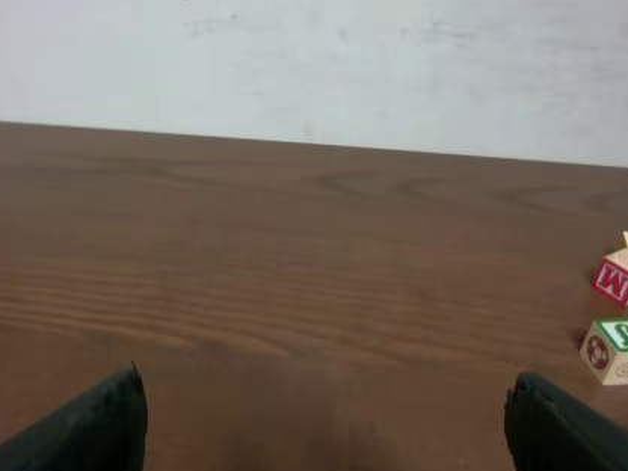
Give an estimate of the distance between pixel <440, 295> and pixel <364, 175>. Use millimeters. 203 millimetres.
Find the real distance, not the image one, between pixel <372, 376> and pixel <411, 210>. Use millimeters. 216 millimetres.
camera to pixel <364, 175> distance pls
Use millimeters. 540 millimetres.
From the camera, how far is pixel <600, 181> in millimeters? 551 millimetres.
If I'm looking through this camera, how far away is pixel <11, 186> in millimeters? 495 millimetres.
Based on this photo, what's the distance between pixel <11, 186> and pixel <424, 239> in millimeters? 410 millimetres.
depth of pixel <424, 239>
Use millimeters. 439 millimetres.
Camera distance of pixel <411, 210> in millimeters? 482 millimetres.
